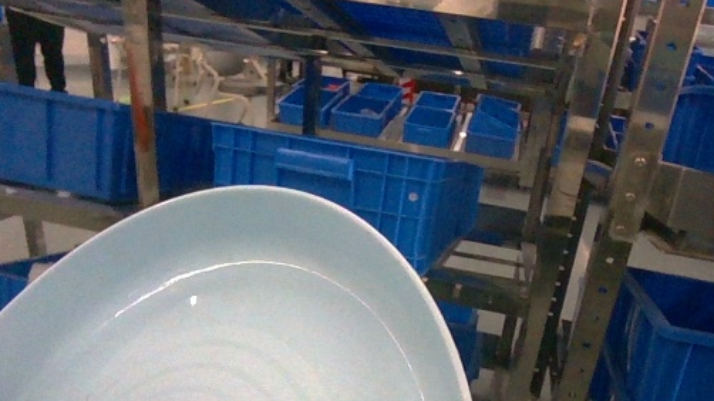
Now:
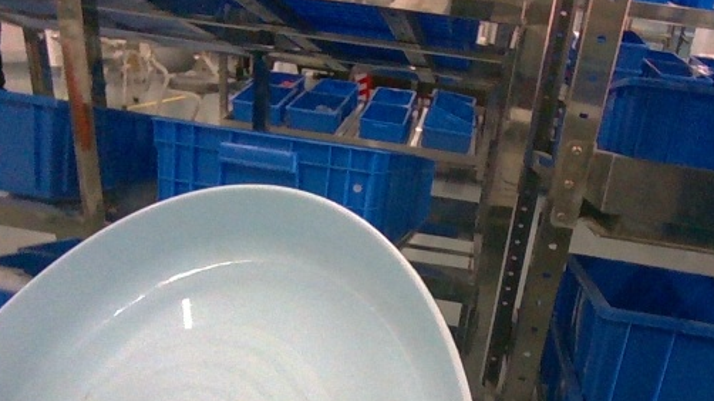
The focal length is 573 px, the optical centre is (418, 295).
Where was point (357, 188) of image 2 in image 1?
[413, 196]
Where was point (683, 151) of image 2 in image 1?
out of view
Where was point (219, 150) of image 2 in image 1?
[276, 155]
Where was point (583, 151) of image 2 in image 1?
[647, 162]
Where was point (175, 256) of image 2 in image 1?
moved
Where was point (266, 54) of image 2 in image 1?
[318, 59]
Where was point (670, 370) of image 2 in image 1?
out of view
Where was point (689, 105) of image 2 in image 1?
out of view
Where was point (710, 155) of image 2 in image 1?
out of view
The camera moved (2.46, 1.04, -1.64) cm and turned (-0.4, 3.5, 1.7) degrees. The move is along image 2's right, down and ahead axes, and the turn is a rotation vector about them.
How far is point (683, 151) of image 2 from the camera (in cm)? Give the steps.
Match in image 1: out of view, so can't triangulate
Depth ≈ 121.7 cm
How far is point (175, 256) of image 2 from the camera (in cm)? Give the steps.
Match in image 1: it moved, so can't triangulate
Depth ≈ 16.8 cm
